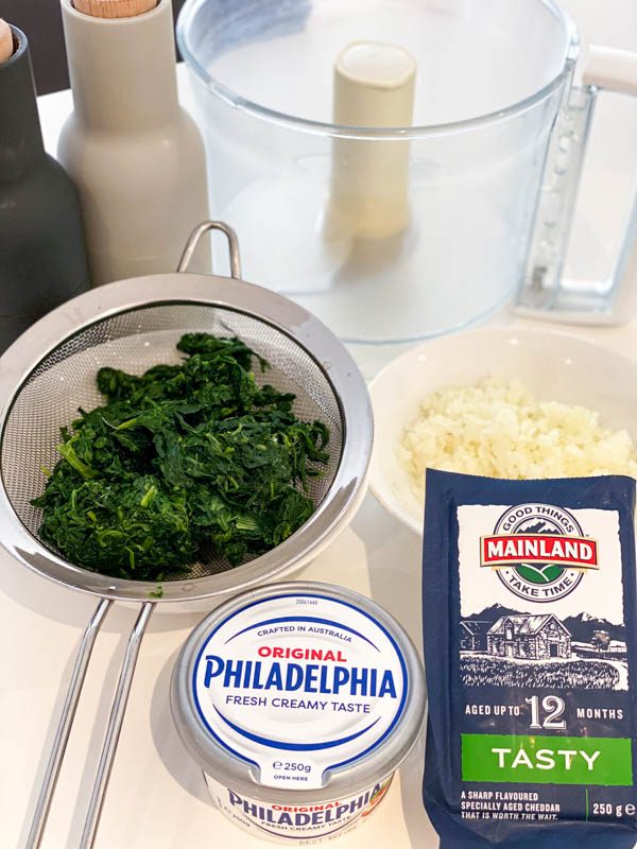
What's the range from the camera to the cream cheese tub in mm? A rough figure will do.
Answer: 642 millimetres
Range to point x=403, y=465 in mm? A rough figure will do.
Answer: 787 millimetres
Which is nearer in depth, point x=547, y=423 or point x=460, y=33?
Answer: Point x=547, y=423
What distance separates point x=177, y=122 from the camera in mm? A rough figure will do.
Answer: 807 millimetres
